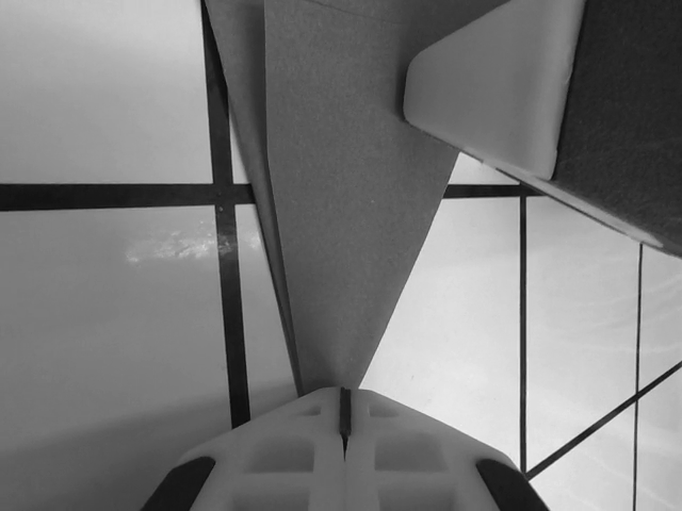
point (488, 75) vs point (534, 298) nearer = point (488, 75)
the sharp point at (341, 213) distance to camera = 9.2 cm
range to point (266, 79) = 8.1 cm
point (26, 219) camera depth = 6.1 cm
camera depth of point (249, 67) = 7.9 cm
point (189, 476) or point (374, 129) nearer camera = point (189, 476)
